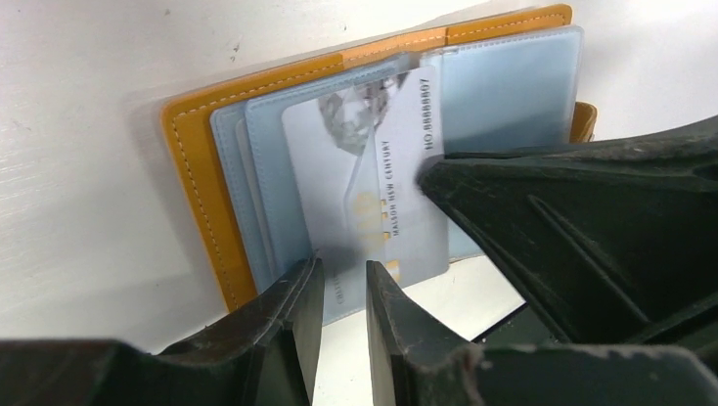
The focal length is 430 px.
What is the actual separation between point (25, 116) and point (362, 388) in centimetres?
18.5

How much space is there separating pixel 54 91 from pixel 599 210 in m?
0.148

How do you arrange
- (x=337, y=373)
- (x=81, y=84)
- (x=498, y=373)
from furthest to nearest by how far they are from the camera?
(x=337, y=373), (x=81, y=84), (x=498, y=373)

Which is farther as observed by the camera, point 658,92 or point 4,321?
point 658,92

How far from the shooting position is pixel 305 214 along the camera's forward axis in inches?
5.52

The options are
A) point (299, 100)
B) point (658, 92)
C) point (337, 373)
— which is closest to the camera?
point (299, 100)

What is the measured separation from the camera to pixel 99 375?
0.100 feet

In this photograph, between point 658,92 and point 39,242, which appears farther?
point 658,92

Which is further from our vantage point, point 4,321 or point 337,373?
point 337,373

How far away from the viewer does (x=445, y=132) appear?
6.23 inches

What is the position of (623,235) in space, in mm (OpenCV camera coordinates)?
(78, 10, 124)

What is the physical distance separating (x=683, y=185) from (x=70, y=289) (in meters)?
0.166

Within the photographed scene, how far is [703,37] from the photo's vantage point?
11.25 inches

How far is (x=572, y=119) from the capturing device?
6.82 inches

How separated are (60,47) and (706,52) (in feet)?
1.231

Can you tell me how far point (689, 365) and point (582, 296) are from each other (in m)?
0.113

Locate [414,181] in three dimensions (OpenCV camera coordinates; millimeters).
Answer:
(20, -8, 157)

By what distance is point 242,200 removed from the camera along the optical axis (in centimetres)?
12.7

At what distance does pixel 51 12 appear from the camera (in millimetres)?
92

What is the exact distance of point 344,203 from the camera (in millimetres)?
146

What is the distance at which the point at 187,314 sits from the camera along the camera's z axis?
0.139 metres

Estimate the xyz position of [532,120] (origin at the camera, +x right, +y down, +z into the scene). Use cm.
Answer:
(6.7, -3.2, 16.7)

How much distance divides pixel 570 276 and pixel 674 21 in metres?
0.215
